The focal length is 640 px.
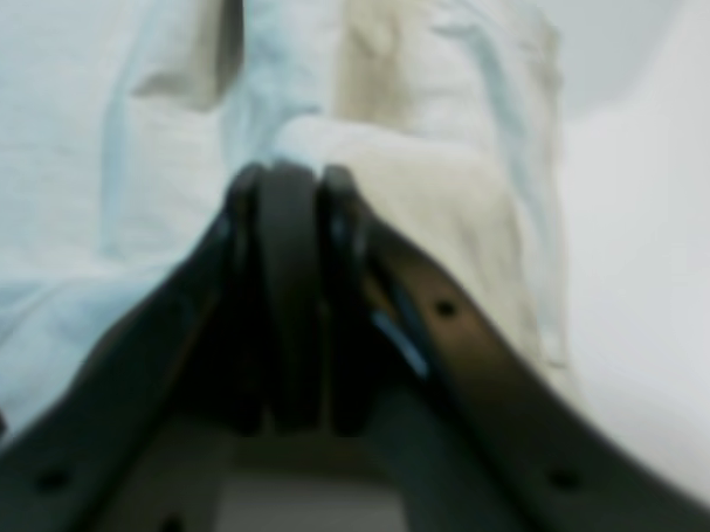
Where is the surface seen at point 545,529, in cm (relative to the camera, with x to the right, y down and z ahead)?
(1.6, 2.2, 5.4)

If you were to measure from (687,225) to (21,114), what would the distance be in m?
0.336

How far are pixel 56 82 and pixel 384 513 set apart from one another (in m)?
0.281

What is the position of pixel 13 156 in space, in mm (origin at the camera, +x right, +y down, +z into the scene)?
(-179, -58, 323)

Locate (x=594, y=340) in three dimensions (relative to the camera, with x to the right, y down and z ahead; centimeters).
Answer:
(10.0, 3.1, 27.8)

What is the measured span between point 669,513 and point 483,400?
1.9 centimetres

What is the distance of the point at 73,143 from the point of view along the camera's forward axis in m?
0.322

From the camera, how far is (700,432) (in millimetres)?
263

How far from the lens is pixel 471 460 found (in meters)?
0.065

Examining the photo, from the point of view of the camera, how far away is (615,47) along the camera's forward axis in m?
0.330

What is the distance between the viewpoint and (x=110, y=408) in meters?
0.067

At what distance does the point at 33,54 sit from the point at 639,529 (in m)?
0.389

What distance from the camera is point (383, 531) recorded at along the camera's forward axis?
0.833ft

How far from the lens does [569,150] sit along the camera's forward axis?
30.9cm

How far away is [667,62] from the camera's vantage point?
32.4 centimetres

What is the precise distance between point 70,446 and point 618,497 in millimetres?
51

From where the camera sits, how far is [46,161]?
1.039ft
